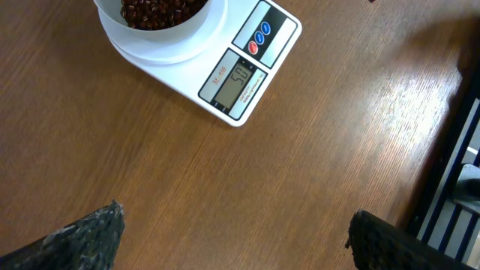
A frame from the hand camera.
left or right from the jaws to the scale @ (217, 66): Left
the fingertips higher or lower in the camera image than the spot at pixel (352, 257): Higher
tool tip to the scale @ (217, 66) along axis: 21.4 centimetres
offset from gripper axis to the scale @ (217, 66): Left by 2.5 centimetres / up by 2.1 centimetres
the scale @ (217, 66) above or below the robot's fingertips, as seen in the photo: Above
